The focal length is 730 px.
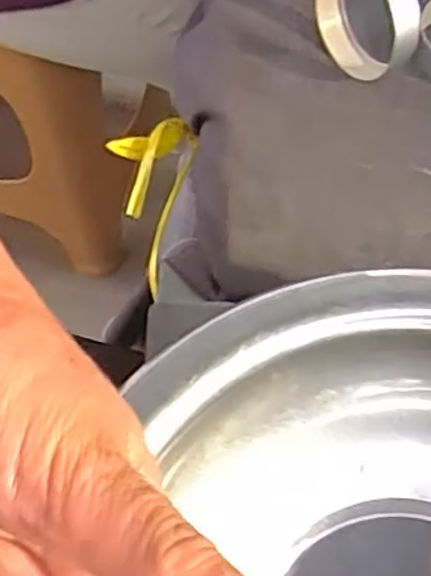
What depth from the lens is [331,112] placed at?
420mm

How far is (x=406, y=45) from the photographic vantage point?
40.4cm

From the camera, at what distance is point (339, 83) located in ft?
1.403

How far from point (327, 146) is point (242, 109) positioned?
5.3 cm

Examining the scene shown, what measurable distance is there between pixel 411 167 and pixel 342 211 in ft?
0.158

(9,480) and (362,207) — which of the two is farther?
(362,207)

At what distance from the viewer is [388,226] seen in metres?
0.387

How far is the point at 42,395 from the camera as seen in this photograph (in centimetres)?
16.6

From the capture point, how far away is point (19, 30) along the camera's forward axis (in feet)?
2.263

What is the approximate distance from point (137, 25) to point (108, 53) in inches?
2.27

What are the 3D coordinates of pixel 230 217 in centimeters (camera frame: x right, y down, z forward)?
(0.8, -3.7, 38.9)

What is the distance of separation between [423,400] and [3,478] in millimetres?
184

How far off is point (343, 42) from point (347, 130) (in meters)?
0.055

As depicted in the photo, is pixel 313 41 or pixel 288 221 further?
pixel 313 41

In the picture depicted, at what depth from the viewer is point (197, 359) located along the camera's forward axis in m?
0.287

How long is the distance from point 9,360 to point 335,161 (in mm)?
277

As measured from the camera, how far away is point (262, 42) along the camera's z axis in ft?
1.439

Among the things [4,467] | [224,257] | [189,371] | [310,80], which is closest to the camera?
[4,467]

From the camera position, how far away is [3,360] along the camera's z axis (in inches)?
6.59

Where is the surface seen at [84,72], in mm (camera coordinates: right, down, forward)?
(-128, -213, 747)

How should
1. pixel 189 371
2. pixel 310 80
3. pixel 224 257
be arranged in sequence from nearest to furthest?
pixel 189 371
pixel 224 257
pixel 310 80

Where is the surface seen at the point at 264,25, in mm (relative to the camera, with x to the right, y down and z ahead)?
(30, -157, 446)

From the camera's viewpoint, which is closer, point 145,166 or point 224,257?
point 224,257
